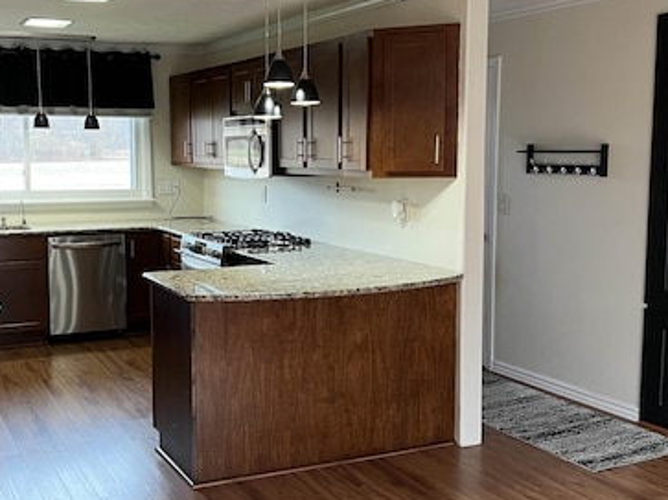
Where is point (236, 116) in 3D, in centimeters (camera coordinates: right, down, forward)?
(-65, -89, 549)

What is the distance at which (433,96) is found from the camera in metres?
4.07

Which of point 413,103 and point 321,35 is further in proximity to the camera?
point 321,35

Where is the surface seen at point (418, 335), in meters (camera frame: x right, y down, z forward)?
(0.40, 0.41, 4.06)

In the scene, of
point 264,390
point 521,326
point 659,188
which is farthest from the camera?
point 521,326

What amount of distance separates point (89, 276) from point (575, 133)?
3.54m

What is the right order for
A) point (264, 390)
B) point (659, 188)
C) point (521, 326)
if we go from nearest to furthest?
1. point (264, 390)
2. point (659, 188)
3. point (521, 326)

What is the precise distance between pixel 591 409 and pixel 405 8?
245 centimetres

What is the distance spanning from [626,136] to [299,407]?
7.61 ft

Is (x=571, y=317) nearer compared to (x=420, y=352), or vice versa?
(x=420, y=352)

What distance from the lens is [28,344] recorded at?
237 inches

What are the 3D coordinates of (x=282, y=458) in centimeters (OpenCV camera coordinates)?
(-24, 95, 378)

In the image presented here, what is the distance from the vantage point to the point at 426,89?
4074 millimetres

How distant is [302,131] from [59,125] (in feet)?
8.96

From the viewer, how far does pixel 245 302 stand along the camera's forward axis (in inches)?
141

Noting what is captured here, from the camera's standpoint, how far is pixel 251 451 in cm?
370

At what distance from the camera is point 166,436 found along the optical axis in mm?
3896

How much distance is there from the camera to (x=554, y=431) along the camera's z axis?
4481 mm

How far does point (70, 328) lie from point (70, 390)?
4.15 feet

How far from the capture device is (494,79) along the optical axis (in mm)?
5388

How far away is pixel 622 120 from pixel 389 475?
2298mm

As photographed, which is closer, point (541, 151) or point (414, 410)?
point (414, 410)

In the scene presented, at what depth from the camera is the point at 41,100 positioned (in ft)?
20.6
